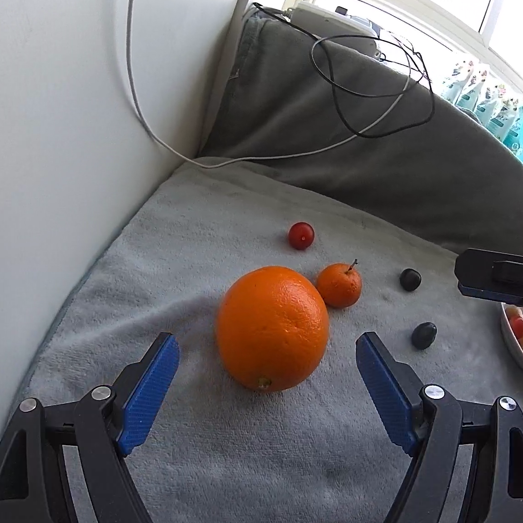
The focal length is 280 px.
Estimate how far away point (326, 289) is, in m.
0.214
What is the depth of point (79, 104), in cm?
10.4
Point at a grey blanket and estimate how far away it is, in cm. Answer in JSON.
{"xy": [227, 459], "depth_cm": 11.8}
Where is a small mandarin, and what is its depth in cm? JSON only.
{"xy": [339, 284], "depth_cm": 21.0}
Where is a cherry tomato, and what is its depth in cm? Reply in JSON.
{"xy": [301, 235], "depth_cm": 25.3}
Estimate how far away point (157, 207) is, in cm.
23.6
